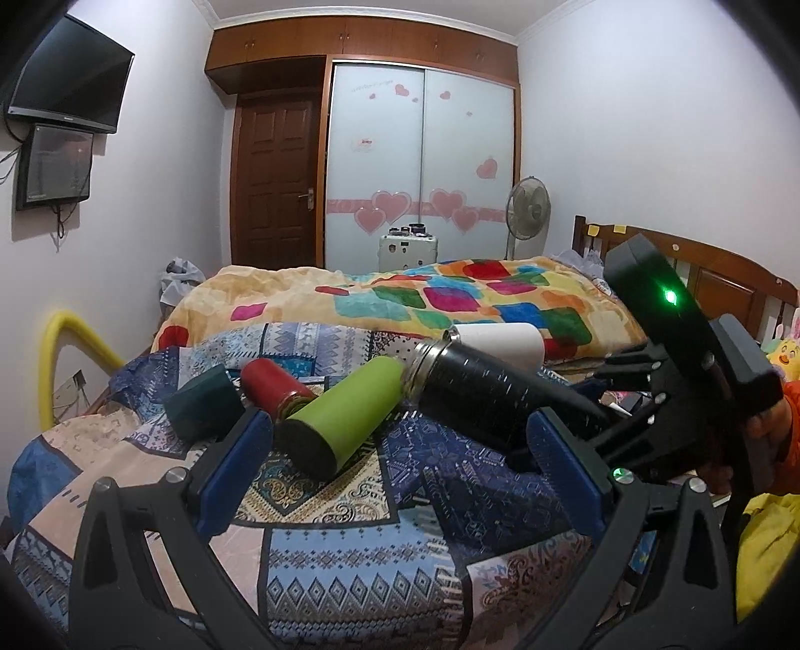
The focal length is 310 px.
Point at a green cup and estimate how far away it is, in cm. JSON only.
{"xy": [326, 432], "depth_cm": 23.7}
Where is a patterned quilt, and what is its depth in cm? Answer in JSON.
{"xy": [581, 321], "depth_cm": 87.4}
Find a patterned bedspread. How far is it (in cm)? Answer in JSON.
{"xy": [429, 545], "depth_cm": 18.6}
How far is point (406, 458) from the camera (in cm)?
28.4
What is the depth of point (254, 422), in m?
0.094
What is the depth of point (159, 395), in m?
0.517
